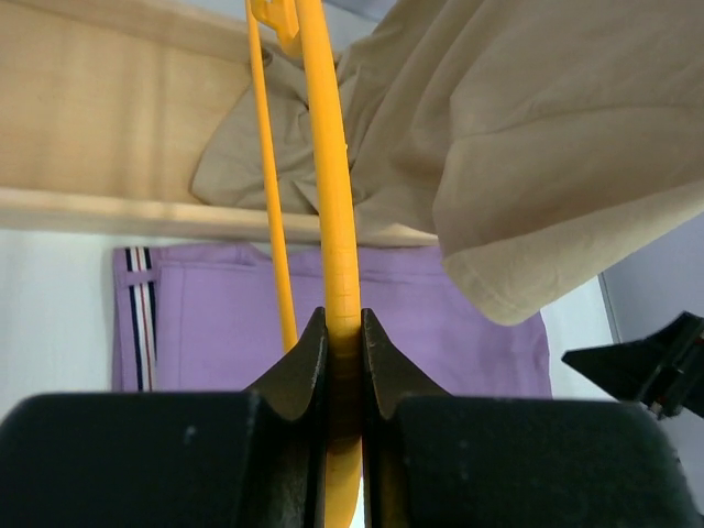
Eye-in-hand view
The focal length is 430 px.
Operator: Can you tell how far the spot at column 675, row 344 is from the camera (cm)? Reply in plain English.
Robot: The depth is 38.1 cm.
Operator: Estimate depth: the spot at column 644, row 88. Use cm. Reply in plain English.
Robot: It's 24.4 cm away.
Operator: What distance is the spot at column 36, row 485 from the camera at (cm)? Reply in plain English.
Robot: Estimated at 3.0 cm.
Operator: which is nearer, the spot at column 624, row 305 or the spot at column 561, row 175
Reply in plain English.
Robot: The spot at column 561, row 175, it seems.
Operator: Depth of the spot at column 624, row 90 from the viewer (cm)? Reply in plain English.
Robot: The camera is 25.2 cm from the spot at column 624, row 90.
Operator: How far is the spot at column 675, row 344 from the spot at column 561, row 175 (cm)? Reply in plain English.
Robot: Estimated: 22.8 cm.
